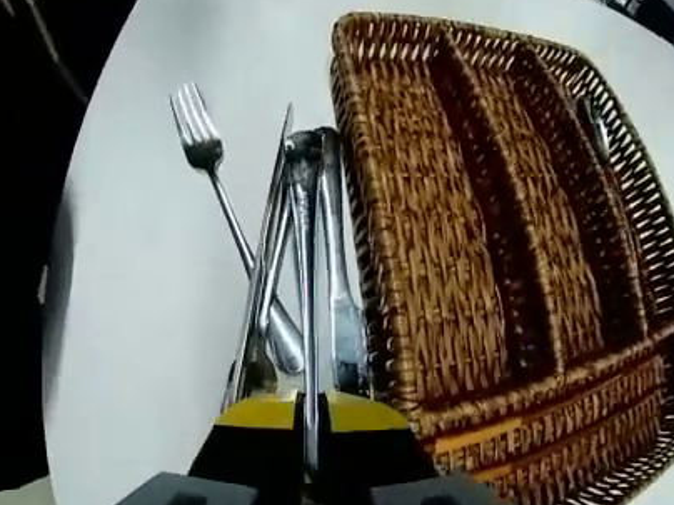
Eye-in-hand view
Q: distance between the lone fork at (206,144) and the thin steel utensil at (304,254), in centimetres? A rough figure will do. about 10 centimetres
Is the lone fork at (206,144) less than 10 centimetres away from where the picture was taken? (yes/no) no
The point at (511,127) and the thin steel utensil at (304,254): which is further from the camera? the point at (511,127)
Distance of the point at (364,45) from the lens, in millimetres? about 237 millimetres
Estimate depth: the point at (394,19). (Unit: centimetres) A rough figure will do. about 22 centimetres
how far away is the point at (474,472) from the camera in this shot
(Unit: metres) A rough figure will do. about 0.16 metres
